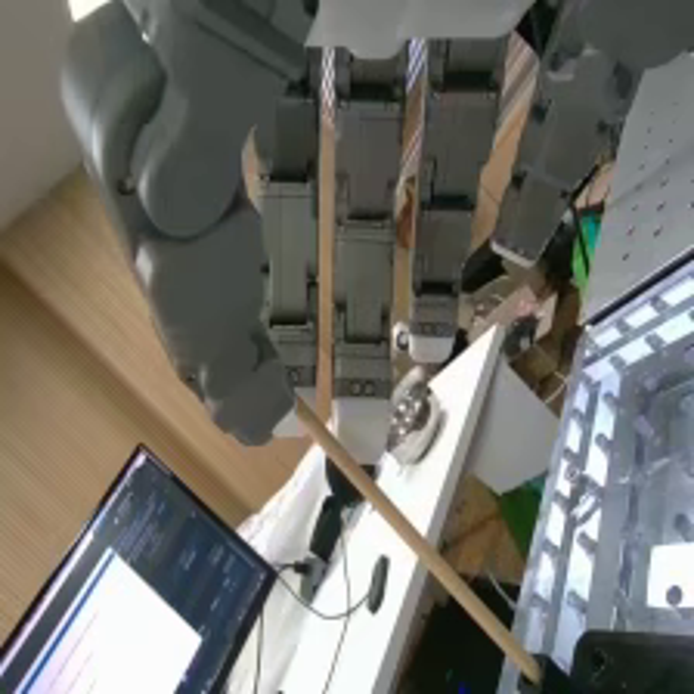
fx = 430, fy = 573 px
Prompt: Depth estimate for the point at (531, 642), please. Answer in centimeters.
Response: 22.0 centimeters

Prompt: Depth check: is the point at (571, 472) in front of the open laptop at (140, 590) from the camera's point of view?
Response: yes

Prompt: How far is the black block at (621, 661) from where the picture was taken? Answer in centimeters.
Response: 16.3 centimeters

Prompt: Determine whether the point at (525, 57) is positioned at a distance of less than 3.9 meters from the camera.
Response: yes

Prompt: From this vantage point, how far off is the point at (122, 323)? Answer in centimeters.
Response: 245.7 centimeters

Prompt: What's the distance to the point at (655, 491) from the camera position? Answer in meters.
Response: 0.203 meters

